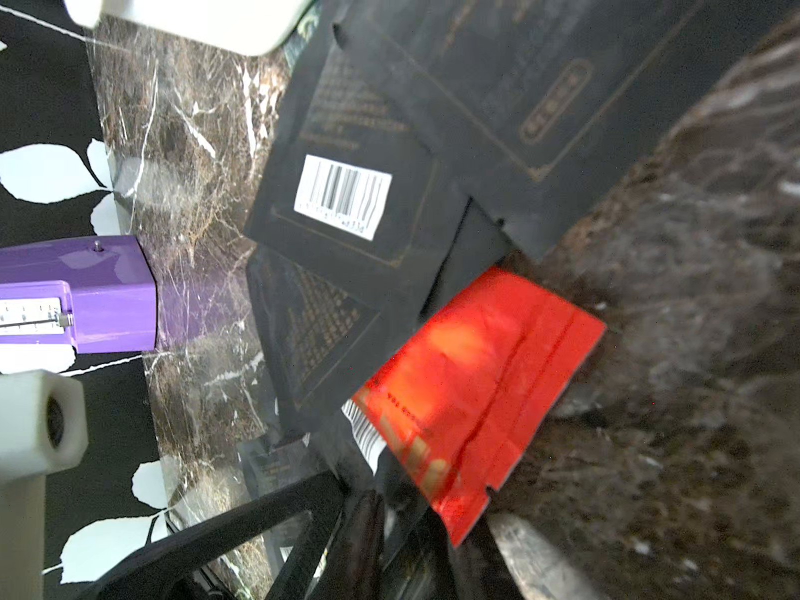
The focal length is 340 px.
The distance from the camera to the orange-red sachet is 8.1 cm.
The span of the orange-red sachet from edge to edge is 3.7 cm.
